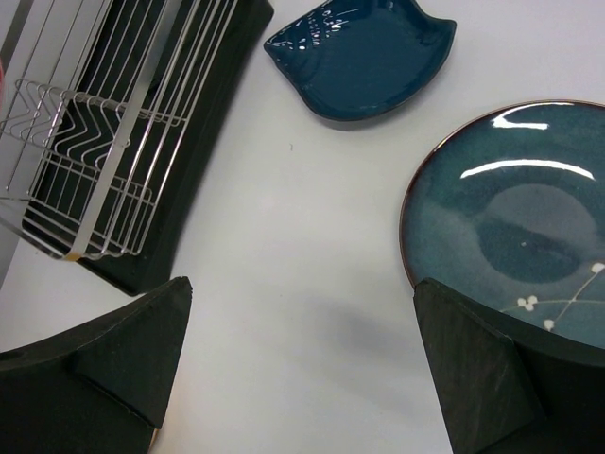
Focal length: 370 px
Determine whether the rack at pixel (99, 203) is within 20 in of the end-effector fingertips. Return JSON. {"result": true}
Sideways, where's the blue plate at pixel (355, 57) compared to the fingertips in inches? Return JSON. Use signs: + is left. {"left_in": -2.2}
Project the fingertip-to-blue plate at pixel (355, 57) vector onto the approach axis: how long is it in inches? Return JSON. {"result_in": 12.7}
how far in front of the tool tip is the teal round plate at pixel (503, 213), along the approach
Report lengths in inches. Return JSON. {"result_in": 5.4}
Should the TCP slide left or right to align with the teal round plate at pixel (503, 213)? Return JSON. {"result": "right"}
